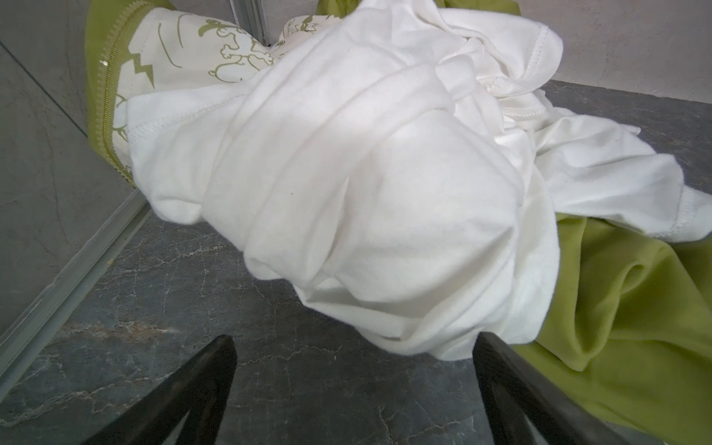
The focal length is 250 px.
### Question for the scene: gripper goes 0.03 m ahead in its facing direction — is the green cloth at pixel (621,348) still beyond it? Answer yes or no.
no

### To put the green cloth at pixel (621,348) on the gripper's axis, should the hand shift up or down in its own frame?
down

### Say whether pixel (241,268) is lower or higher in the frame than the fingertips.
higher

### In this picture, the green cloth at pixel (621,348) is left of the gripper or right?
right

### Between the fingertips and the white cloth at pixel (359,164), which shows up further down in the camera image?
the fingertips

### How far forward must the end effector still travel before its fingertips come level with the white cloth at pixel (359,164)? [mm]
15

